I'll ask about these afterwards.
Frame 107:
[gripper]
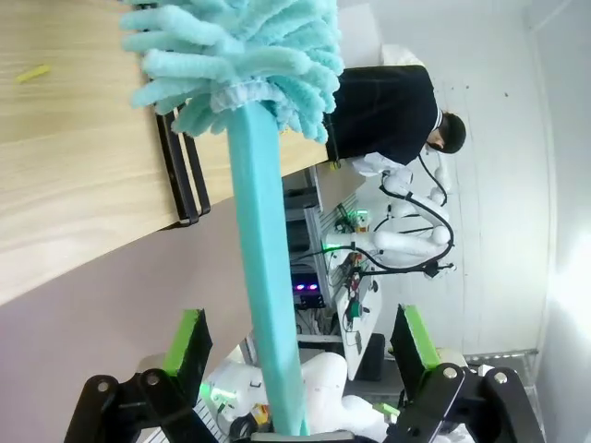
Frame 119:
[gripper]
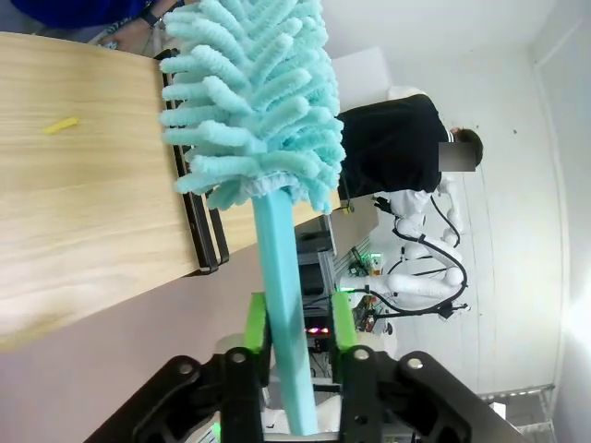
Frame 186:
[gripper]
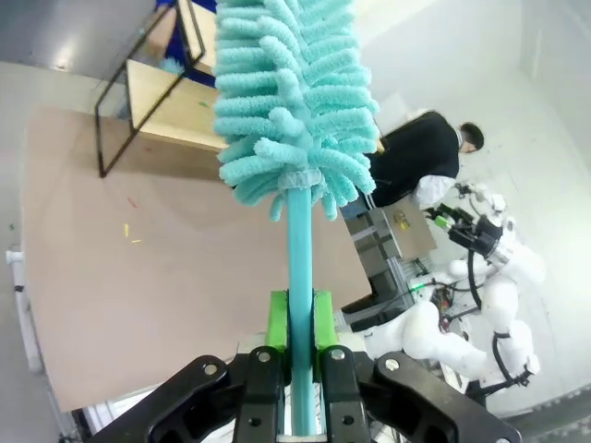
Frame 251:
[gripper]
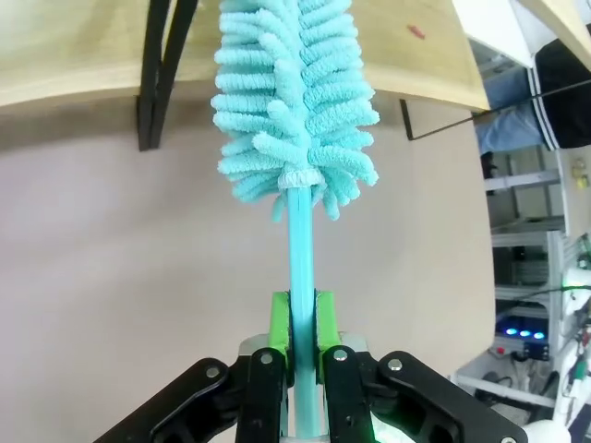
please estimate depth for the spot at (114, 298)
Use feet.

1 foot

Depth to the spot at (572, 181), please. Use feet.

4 feet

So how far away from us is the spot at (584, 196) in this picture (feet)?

4 feet

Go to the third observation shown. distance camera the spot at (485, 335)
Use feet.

10 feet

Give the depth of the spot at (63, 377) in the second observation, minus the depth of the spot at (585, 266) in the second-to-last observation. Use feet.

-7 feet

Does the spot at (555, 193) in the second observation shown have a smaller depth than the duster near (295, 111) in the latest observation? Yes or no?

no

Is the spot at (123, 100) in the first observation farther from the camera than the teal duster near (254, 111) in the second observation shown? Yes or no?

yes

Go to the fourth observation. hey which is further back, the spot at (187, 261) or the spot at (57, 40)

the spot at (187, 261)

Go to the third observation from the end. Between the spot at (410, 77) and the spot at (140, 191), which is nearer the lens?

the spot at (140, 191)

